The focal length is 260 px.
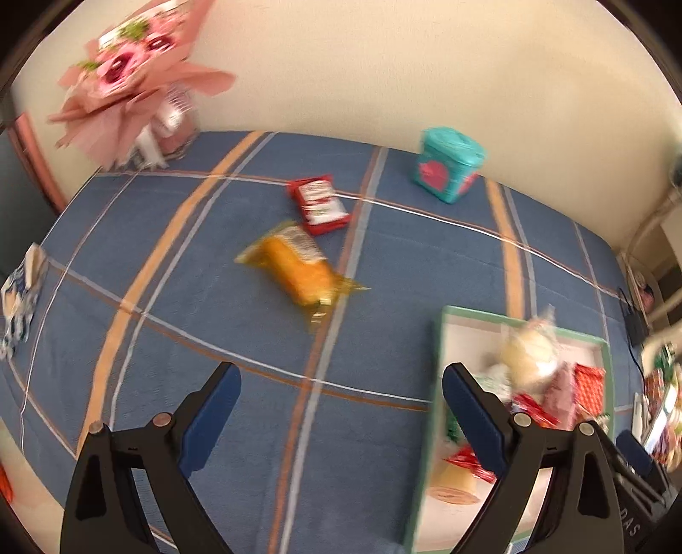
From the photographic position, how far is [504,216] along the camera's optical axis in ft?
1.11

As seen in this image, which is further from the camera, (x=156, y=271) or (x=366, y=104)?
(x=366, y=104)

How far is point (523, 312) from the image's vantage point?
0.861ft

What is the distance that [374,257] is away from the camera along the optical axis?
28.1 centimetres

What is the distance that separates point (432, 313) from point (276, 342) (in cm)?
15.6

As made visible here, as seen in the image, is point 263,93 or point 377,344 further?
point 263,93

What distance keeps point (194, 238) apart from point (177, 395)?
18.3cm

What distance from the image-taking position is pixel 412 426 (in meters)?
0.20

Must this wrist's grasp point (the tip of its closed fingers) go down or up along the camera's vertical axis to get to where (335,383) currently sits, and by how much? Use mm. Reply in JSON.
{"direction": "down", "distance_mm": 44}

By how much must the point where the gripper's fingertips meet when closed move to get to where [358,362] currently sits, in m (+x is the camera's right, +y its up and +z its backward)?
(0.017, -0.027, -0.098)

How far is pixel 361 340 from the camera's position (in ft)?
0.78

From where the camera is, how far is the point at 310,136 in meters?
0.40

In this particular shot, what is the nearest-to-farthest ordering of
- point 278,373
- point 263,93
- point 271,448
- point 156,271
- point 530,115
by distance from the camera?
1. point 271,448
2. point 278,373
3. point 156,271
4. point 530,115
5. point 263,93

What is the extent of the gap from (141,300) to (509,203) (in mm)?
555

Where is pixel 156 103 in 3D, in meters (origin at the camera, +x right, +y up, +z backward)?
(-0.229, 0.238, -0.200)

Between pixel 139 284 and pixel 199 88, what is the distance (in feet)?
0.91

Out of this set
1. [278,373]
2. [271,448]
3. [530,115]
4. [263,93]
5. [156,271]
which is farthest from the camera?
[263,93]

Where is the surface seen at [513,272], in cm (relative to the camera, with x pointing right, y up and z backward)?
(22.8, 2.7, -28.7)

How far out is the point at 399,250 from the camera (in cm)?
28.7

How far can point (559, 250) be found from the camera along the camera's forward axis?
324 mm

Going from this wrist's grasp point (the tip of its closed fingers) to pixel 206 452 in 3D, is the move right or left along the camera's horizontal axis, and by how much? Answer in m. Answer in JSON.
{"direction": "left", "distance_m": 0.045}

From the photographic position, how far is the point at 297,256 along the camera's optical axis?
22.8 cm

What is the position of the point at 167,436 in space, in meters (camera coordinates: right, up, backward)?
(-0.051, -0.043, -0.057)

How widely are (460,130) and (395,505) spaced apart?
1.760 ft

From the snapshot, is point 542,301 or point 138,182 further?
point 138,182

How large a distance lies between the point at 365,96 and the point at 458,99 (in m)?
0.16

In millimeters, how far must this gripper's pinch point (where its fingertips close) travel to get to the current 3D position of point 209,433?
74
